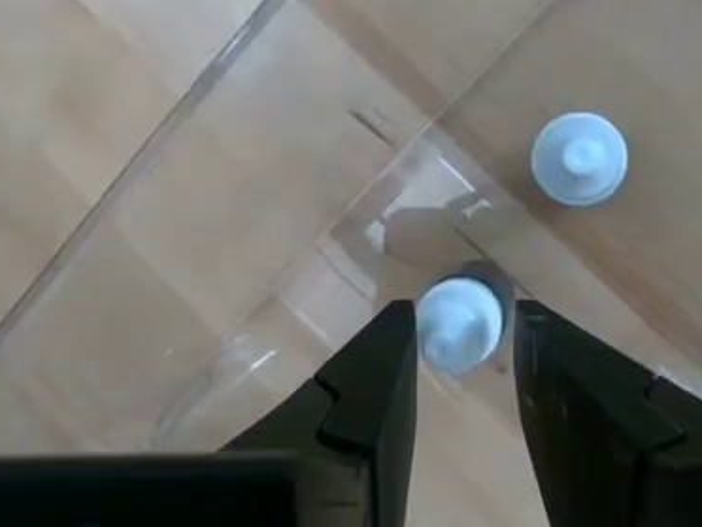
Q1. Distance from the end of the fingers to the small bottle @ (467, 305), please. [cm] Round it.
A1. Roughly 1 cm

